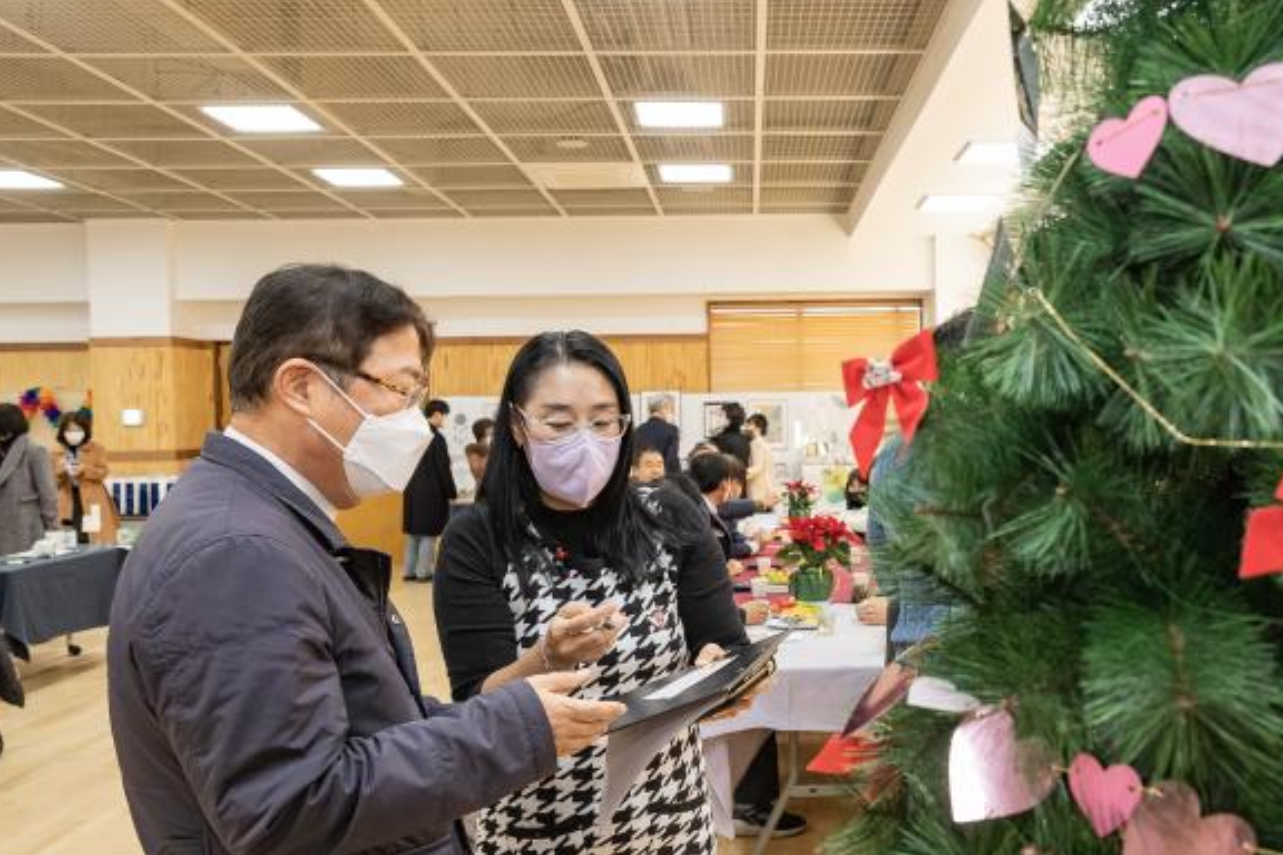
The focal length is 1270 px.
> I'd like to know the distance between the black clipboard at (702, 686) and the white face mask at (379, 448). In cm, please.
Roughly 38.5 centimetres.
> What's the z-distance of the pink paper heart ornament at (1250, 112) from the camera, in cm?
Roughly 65.6 centimetres.
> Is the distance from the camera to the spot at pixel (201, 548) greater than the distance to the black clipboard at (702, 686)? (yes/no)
No.
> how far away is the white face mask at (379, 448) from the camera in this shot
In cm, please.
Roughly 120.7 centimetres.
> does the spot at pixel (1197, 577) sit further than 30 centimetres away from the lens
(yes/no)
Yes.
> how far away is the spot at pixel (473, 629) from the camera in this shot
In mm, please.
Roughly 1489 millimetres.
